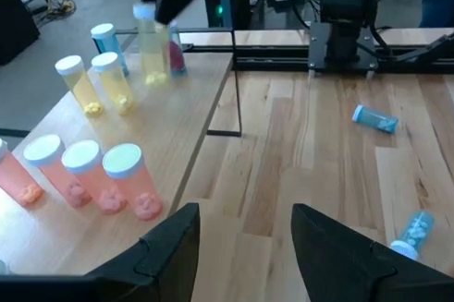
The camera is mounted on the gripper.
**Is the gripper going to be short of the yellow bottle at (105, 62) even after moving 90 millimetres in the direction it points? Yes or no?**
yes

**fingertips to the pale blue bottle at (371, 117), forward component along the approach axis only? Roughly is fine.**
roughly 369 millimetres

**Lateral offset direction of the pale blue bottle at (371, 117) relative to the TCP: left or right?**
right

**Move the end effector until it points at the yellow bottle at (105, 62) — how far in each direction, sideways and vertical? Roughly is fine.**
left by 126 millimetres / up by 51 millimetres

